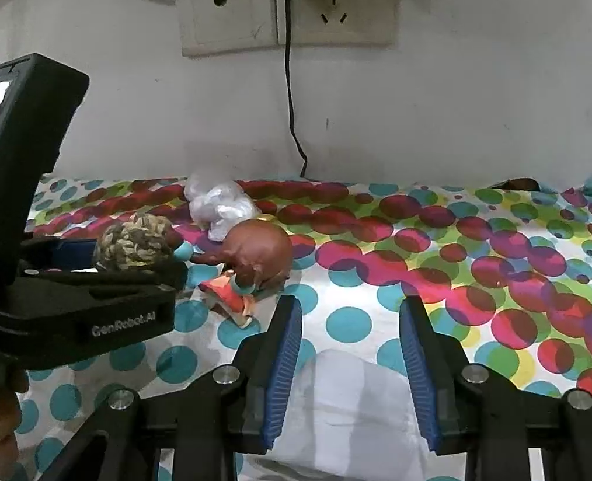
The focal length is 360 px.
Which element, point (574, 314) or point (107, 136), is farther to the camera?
point (107, 136)

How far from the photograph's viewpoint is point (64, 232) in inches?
11.34

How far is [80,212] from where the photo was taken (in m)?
0.309

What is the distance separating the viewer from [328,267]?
8.77 inches

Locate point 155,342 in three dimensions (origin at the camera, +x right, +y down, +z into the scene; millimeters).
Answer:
(-82, 59, 190)

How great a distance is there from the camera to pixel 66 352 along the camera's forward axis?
0.307ft

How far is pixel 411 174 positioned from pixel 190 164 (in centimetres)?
20.4

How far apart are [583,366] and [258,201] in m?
0.256

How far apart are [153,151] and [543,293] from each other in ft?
1.140

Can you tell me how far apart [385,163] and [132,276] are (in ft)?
0.711

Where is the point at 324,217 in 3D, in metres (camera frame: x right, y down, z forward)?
(0.021, -0.017, 0.263)

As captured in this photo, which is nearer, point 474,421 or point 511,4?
point 474,421

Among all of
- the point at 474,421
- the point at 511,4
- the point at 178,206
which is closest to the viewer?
the point at 474,421

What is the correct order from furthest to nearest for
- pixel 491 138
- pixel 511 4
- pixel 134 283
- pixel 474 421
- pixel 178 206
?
pixel 178 206 → pixel 491 138 → pixel 511 4 → pixel 134 283 → pixel 474 421

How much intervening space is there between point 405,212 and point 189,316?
166 millimetres

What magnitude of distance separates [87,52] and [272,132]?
208 mm

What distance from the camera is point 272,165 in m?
0.311

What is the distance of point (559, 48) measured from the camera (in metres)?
0.187

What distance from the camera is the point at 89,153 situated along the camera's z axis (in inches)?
13.55

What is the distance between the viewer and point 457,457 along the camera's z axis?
121 mm

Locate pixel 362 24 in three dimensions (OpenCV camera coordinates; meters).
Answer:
(0.042, -0.150, 0.214)

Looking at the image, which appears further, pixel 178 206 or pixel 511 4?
pixel 178 206

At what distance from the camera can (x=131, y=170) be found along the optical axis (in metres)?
0.347
